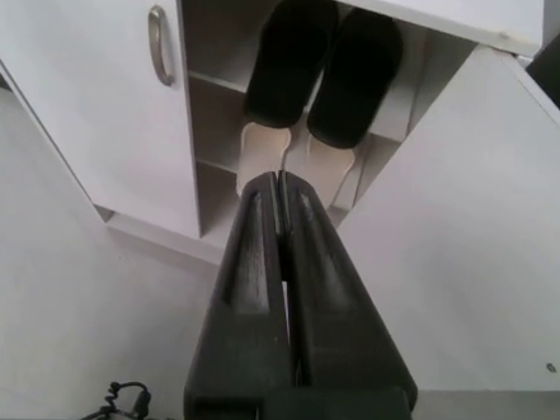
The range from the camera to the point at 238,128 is 29.8 inches.
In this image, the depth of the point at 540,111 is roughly 12.0 inches.
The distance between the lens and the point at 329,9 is 21.7 inches.
